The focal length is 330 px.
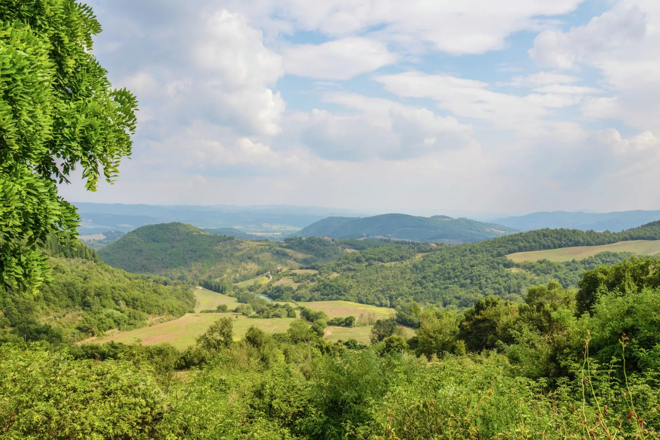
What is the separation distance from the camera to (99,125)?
15.4 feet

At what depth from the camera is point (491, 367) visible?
10445 millimetres

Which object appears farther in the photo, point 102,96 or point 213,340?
point 213,340

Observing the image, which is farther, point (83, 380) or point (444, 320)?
point (444, 320)

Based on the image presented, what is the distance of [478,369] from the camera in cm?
1179

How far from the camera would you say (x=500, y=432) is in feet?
14.6

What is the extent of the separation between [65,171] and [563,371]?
17501mm

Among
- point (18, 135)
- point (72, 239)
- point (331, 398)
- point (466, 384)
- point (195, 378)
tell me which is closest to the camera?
point (18, 135)

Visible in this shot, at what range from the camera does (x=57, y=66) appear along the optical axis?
4742mm

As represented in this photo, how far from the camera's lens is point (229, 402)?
14.4 m

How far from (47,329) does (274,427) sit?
88980mm

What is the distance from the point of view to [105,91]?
209 inches

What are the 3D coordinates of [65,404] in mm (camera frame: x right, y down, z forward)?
(-6638, 4616, 8305)

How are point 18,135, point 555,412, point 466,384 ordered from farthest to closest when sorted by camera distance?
point 466,384, point 555,412, point 18,135

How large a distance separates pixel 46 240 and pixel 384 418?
669 centimetres

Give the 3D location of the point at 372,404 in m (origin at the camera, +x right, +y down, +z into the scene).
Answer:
(1.41, 6.09, 10.94)

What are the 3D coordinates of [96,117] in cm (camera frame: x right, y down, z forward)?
(-336, -148, 476)

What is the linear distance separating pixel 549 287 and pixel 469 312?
10.4 meters

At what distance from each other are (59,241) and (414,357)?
28317 millimetres

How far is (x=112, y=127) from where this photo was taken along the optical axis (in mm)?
5012

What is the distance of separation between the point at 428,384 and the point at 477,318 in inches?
1449

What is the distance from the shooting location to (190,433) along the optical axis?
9.12 metres
